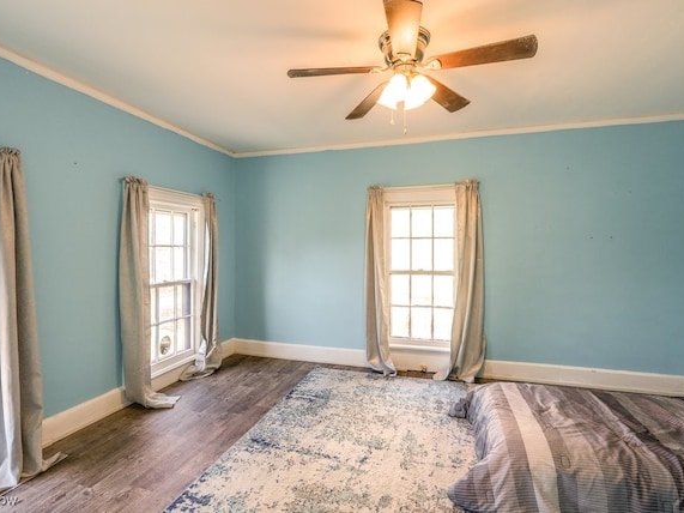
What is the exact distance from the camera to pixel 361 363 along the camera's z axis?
14.0ft

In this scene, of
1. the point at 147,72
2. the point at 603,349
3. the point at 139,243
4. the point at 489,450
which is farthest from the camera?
the point at 603,349

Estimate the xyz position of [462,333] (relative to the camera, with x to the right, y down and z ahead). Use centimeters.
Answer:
(129, 83, 382)

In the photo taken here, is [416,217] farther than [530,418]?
Yes

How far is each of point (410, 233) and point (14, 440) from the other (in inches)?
148

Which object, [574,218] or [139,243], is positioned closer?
[139,243]

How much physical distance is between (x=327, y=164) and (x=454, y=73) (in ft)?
6.71

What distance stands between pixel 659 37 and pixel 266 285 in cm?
415

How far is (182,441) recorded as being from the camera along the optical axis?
103 inches

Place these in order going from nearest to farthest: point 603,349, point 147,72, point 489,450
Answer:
point 489,450, point 147,72, point 603,349

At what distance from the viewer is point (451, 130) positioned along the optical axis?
12.5 feet

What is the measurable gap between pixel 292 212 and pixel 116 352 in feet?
7.93

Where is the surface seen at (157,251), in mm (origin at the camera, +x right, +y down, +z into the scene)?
(-1893, -56, 3588)

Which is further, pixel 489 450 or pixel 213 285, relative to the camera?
pixel 213 285

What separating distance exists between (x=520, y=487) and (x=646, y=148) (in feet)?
11.4

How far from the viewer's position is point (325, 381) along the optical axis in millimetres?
3749

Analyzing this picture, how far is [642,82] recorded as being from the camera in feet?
9.02

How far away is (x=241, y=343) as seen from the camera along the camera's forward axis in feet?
15.4

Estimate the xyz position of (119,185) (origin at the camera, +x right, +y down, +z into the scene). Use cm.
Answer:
(-195, -62, 305)

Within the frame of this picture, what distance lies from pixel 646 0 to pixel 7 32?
3.54 meters

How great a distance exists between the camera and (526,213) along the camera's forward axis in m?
3.80

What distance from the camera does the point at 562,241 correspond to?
12.2 feet

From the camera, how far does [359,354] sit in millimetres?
4280
